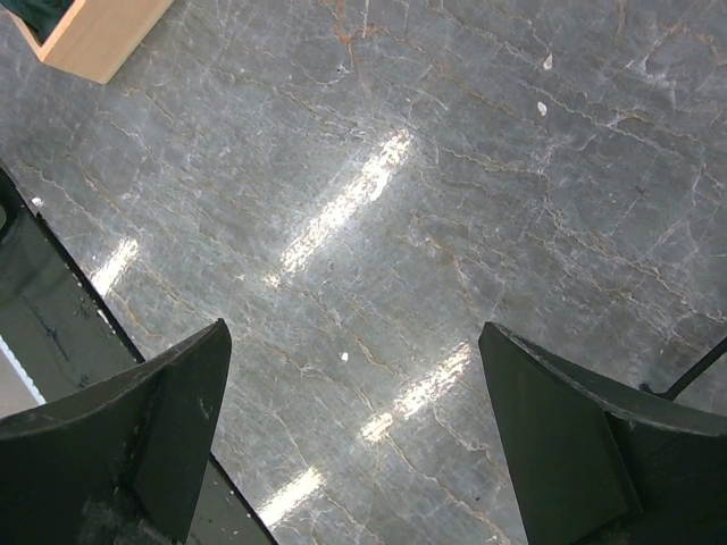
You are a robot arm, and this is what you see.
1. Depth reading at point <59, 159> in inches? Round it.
Roughly 15 in
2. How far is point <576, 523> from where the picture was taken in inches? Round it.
Roughly 3 in
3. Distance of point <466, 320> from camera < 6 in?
No
